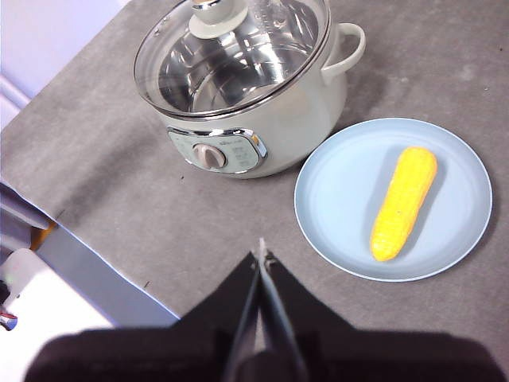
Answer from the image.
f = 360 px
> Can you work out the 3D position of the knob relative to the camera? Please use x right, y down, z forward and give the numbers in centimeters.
-5.7, -3.8, 40.0
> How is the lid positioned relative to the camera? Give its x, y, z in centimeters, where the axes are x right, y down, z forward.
-7.5, -17.2, 49.0
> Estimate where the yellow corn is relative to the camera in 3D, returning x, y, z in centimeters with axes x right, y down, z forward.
16.0, -2.3, 37.1
